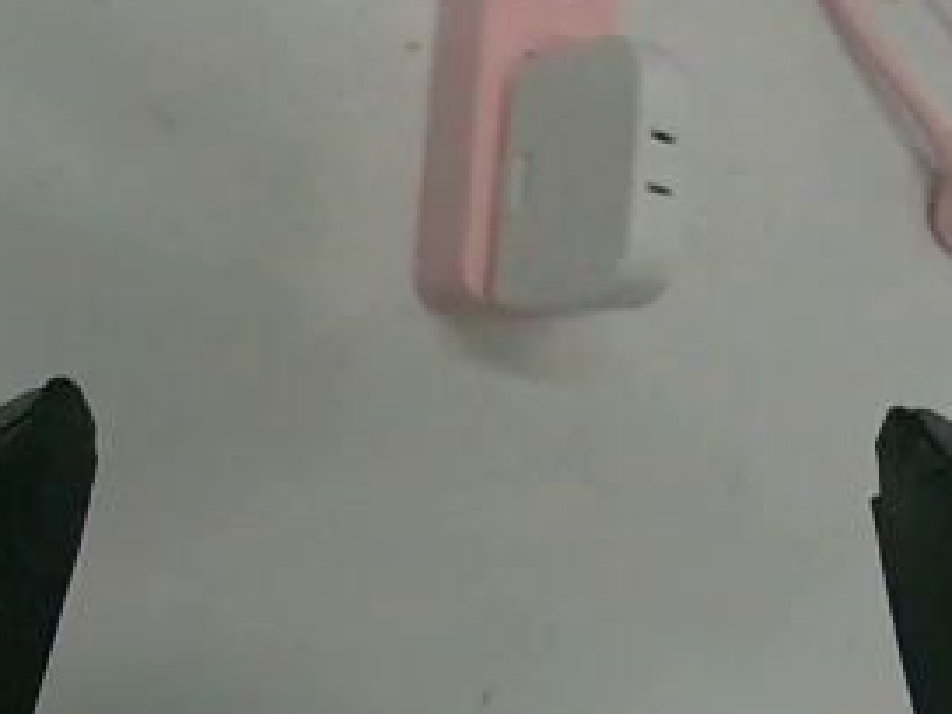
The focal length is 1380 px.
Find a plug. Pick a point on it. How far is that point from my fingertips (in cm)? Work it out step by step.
Where the fingertips would meet: pixel (479, 430), depth ≈ 14.9 cm
Plug: pixel (589, 239), depth ≈ 32.3 cm
Forward = object depth − fingertip depth = 32.3 − 14.9 = 17.4 cm
Right of the fingertips ≈ 1.9 cm
Down from the fingertips ≈ -2.4 cm
Distance = √(forward² + right² + down²) = √(17.4² + 1.9² + (-2.4)²) = 17.7 cm
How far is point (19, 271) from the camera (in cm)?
31.3
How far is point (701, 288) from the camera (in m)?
0.437
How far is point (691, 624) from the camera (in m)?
0.421
